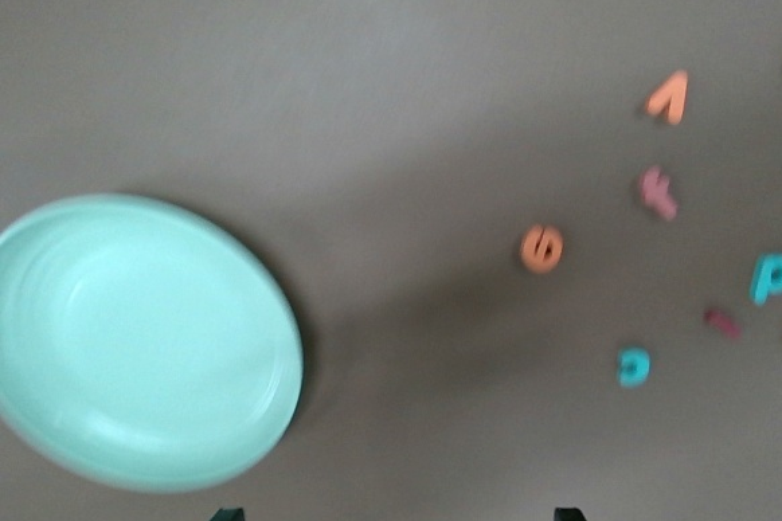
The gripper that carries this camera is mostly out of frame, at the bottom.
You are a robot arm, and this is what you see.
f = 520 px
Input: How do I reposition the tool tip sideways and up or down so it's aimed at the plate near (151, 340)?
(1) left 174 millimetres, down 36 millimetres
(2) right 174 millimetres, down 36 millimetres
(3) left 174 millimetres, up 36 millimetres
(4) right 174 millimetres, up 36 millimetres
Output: (3)
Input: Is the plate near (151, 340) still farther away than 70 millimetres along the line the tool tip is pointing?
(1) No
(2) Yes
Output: (2)
